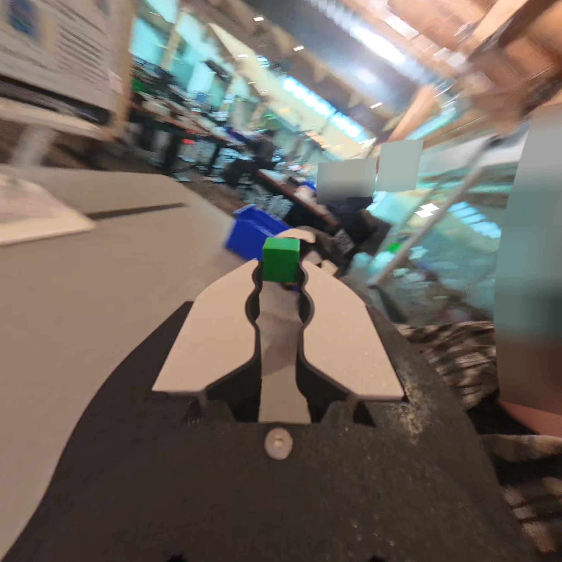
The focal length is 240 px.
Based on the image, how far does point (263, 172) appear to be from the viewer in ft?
6.044

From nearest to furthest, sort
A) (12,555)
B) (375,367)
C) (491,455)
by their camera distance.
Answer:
(12,555) → (375,367) → (491,455)

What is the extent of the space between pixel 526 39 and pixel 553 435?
4558 millimetres

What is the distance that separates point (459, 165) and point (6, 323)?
551.4 cm

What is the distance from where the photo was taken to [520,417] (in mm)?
273

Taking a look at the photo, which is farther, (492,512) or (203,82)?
(203,82)

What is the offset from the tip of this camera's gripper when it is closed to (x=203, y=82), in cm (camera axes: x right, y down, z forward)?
(-145.8, -375.2, 431.6)

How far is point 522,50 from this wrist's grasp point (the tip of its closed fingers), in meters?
4.738

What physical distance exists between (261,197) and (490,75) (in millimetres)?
3595

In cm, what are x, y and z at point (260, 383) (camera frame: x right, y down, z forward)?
(-3.1, 15.1, 34.7)

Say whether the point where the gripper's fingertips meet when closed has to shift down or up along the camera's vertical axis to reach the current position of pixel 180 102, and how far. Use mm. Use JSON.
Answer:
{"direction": "up", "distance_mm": 3529}

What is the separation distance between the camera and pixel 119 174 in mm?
653

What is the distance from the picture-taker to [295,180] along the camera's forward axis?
189.0 centimetres

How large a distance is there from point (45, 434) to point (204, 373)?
237 mm

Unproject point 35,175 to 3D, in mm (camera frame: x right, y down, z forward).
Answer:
(-468, -201, 450)

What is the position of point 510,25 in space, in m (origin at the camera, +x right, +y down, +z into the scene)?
(2.509, -2.790, 2.573)

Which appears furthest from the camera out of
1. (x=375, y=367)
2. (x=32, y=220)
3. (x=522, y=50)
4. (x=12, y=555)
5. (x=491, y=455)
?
(x=522, y=50)

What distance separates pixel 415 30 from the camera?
3125 millimetres

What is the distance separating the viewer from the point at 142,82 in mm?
3886

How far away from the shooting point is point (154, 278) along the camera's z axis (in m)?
0.410

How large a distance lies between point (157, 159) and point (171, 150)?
664 mm

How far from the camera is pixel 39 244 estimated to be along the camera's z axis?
0.336 metres

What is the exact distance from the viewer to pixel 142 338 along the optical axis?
0.309 m

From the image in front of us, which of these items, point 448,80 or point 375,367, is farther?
point 448,80

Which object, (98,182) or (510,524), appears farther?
(98,182)

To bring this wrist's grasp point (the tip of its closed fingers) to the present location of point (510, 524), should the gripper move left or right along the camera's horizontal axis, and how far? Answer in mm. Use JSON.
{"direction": "right", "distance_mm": 43}

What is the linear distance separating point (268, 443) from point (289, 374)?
38.0cm
